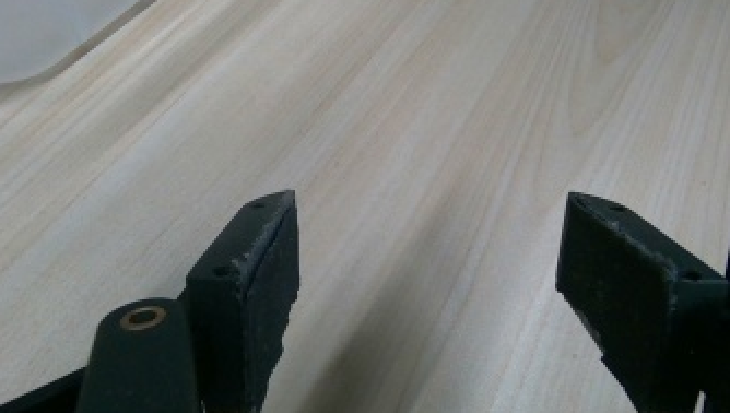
- Who's closer to the camera, point (171, 62) or the tray near (25, 1)?
= tray near (25, 1)
- Pick the farther one: point (372, 27) or point (514, 234).
= point (372, 27)
- How far back from the lens is point (516, 307)? In inches, please. Number only.
= 5.7
- I need the actual distance from the tray near (25, 1) to point (530, 73), not the on-screen one. In inches, please. Number only.
= 6.4
